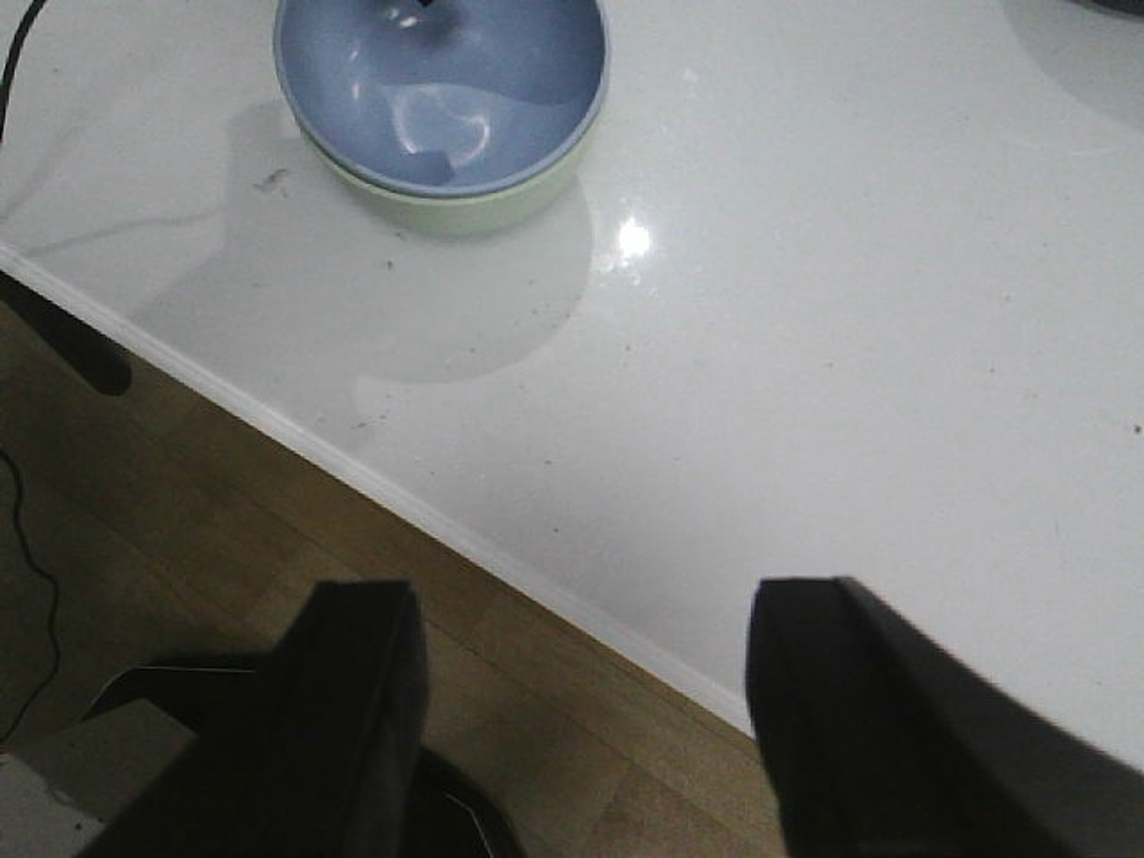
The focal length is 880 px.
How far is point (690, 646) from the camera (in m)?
0.340
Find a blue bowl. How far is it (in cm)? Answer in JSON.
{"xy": [447, 99], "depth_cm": 43.2}
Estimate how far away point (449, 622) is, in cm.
111.6
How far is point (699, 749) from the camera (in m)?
1.061
